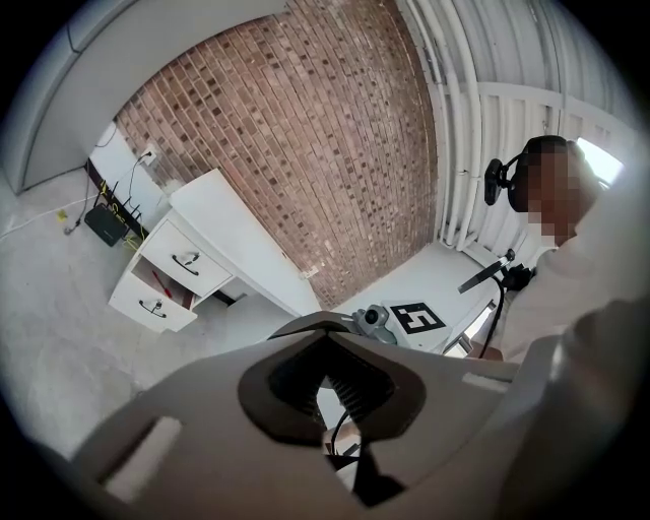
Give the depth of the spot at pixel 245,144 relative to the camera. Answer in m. 0.721 m
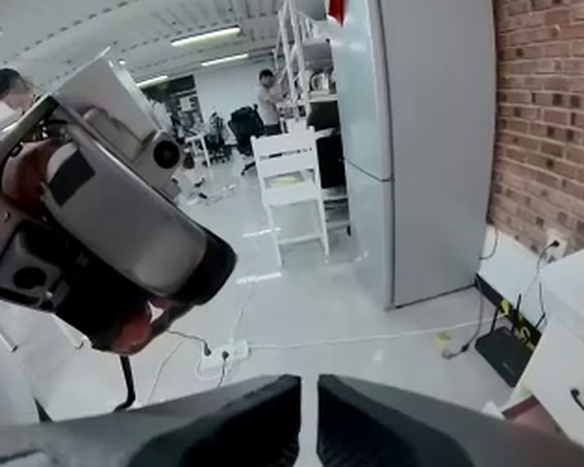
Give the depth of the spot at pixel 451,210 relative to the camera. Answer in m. 1.130 m
